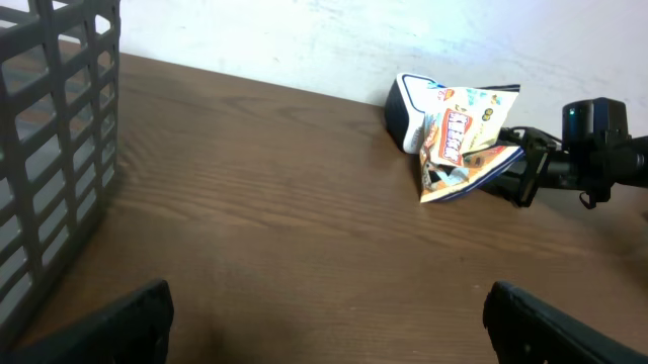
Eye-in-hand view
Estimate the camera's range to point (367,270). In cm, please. 31.2 cm.
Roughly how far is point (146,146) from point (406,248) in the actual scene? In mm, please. 307 mm.
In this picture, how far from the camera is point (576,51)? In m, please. 0.602 m.
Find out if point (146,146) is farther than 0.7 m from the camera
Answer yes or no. No.
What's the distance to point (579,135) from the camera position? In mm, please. 432 mm.
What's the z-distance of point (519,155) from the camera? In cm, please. 40.9 cm.
